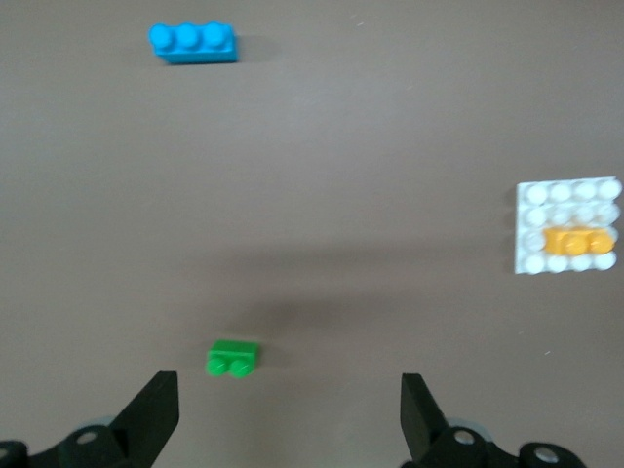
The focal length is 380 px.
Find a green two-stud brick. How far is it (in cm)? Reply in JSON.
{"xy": [235, 358], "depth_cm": 52.6}
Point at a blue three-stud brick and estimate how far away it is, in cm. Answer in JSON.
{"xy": [187, 43], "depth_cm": 44.6}
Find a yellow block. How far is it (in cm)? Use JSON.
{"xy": [564, 241], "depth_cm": 49.7}
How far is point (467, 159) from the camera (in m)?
0.51
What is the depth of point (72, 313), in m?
0.56
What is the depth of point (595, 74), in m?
0.48
